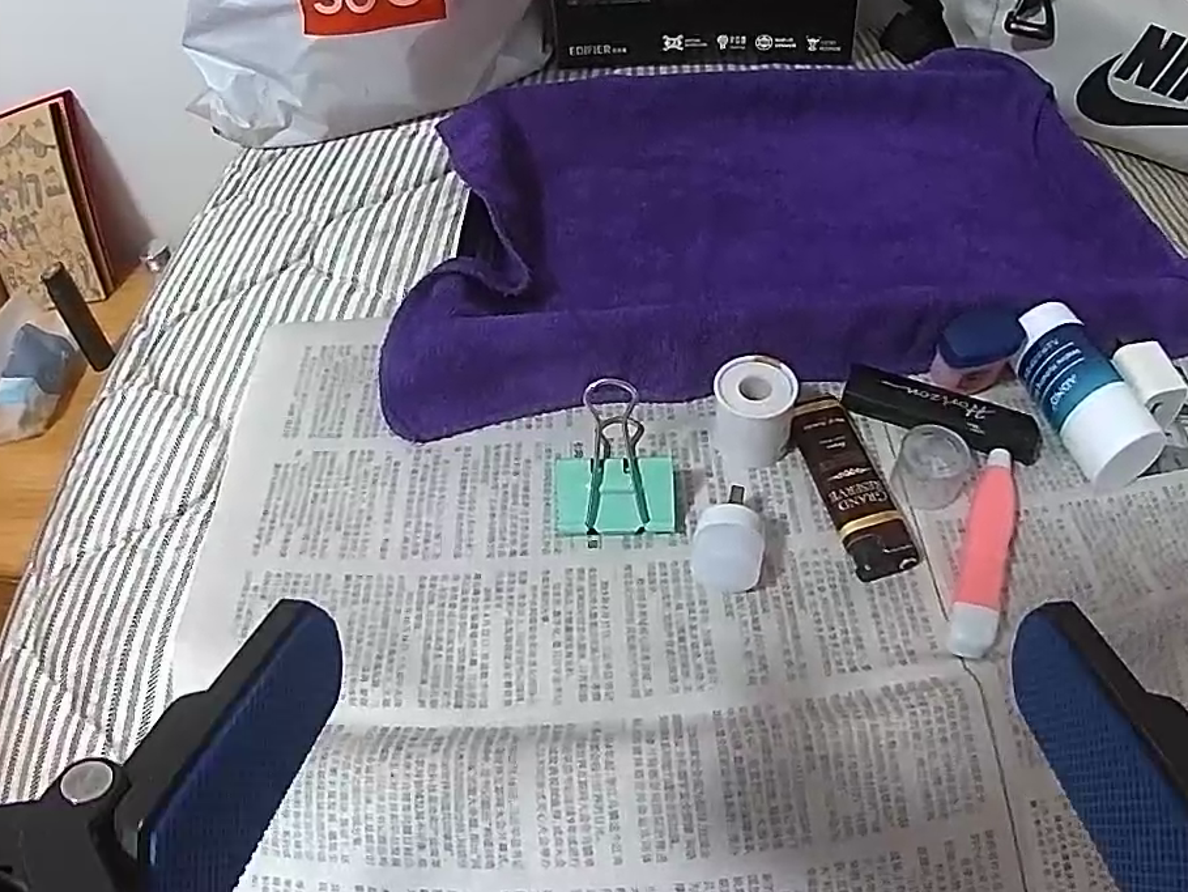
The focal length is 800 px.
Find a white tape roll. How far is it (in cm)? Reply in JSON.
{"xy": [753, 393], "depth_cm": 29.4}
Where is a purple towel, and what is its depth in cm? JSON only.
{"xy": [651, 233], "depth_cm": 38.7}
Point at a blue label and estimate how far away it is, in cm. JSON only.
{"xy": [1057, 369], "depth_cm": 28.8}
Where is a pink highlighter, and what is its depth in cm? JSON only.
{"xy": [992, 517], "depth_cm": 26.3}
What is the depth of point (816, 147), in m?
0.44
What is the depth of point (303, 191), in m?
0.44
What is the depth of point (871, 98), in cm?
44.7
